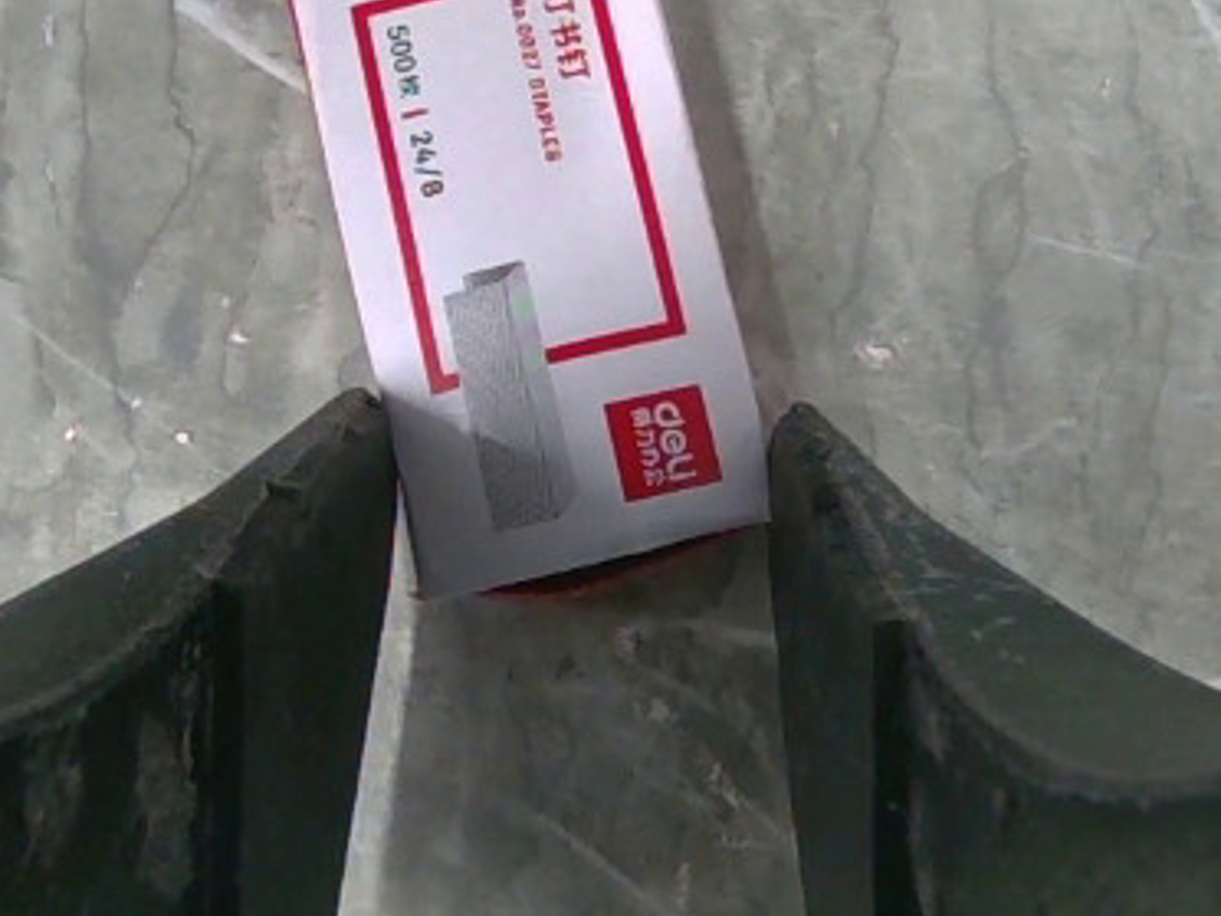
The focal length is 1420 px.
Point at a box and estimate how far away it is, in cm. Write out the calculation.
Location: (523, 208)
Endpoints: (351, 280), (707, 201)
Apparent span = √((707 − 351)² + (280 − 201)²) = 365 px
True span ≈ 3.8 cm
Depth = focal length × true span / apparent span = 1420 × 3.8 / 365 = 14.8 cm
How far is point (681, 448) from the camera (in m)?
0.144
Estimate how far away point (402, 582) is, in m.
0.155
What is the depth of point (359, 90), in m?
0.151
